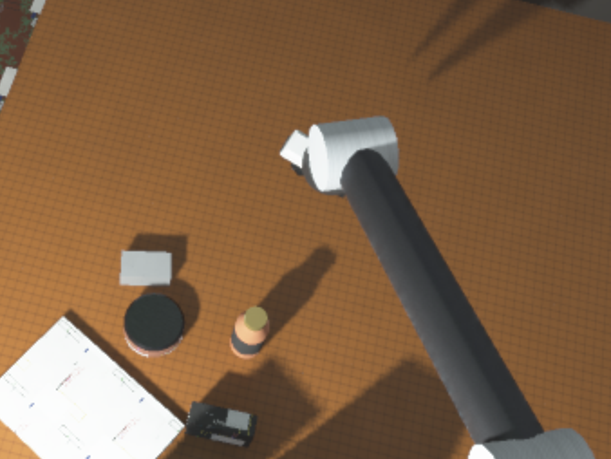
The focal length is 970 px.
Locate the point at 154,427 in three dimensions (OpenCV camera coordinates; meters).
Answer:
(-0.202, 0.264, 1.285)

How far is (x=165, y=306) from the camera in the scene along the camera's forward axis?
1340mm

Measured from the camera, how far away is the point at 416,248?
3.058 feet

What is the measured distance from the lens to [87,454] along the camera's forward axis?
125.4 cm

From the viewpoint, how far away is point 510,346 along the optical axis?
1446 mm

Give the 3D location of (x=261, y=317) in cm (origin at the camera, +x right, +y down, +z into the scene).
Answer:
(-5.9, 11.6, 127.9)

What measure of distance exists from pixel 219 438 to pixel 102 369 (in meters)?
0.184

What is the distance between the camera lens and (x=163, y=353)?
1.332 metres

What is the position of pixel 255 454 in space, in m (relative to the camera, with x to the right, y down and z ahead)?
(-0.068, 0.304, 1.313)

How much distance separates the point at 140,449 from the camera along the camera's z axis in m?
1.270

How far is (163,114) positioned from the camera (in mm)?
1507

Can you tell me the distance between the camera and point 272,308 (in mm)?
1404

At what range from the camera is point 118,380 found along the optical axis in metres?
1.302
